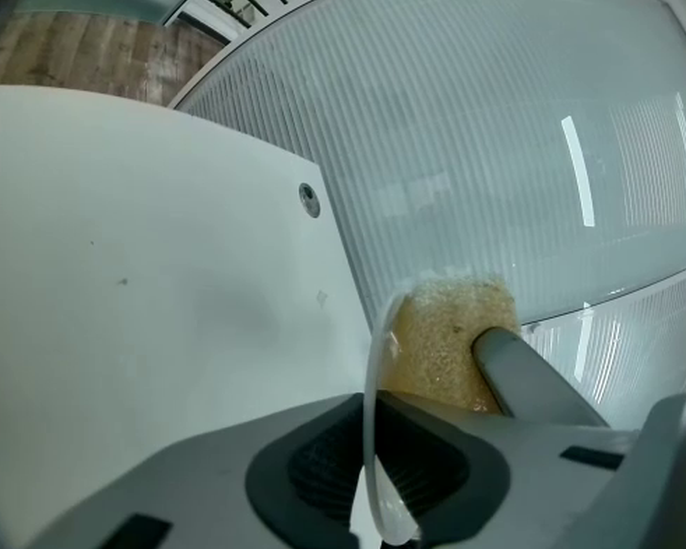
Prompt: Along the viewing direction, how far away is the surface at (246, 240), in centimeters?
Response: 22.3 centimeters.

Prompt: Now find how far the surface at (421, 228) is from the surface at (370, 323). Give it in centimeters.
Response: 27.8 centimeters.

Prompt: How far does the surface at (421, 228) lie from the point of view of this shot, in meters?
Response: 0.448 meters.

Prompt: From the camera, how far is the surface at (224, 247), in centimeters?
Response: 19.5 centimeters.

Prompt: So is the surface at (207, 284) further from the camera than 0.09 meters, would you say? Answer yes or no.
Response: Yes.

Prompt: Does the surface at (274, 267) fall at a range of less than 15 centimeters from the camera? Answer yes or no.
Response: No.

